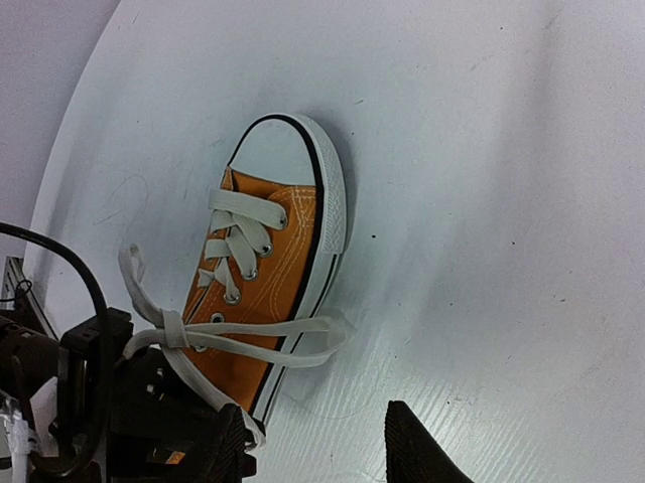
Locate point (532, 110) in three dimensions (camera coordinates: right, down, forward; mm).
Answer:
(128, -78, 167)

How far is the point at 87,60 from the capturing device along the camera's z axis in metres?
0.534

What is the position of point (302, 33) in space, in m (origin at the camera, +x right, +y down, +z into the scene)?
(-0.010, -0.175, 0.256)

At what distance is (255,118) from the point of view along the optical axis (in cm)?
26.5

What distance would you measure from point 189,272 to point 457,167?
21.7 cm

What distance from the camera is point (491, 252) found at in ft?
0.565

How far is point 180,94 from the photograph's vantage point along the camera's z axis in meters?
0.323

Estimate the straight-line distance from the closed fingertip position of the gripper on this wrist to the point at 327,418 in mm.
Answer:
126

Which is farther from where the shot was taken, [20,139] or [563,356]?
[20,139]

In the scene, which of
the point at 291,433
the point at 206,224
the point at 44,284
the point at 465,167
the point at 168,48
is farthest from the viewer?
the point at 44,284

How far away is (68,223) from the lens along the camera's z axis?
425 millimetres

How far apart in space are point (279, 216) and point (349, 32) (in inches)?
6.44

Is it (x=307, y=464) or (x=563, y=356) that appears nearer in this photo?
(x=563, y=356)

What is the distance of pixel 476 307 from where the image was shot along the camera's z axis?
17.2cm

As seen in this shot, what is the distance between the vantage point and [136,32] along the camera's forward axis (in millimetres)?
426

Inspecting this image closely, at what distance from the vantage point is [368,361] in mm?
197

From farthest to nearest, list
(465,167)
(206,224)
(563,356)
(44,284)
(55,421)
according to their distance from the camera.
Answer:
(44,284) → (206,224) → (465,167) → (563,356) → (55,421)

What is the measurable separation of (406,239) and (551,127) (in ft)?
0.366

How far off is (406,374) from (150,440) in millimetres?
142

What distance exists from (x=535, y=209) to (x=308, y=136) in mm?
134

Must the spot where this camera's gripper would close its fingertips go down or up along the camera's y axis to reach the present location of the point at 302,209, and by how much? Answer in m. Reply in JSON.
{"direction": "up", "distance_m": 0.069}

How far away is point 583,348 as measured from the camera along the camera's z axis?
14.0cm

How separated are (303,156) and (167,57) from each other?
0.968 ft

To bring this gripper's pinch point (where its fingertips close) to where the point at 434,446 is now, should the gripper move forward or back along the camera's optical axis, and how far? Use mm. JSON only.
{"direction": "back", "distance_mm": 26}

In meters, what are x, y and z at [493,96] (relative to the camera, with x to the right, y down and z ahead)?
(0.108, -0.089, 0.180)

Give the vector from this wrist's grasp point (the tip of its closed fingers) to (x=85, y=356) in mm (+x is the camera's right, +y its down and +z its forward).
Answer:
(-100, -3, 26)

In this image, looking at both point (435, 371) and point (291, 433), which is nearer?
point (435, 371)
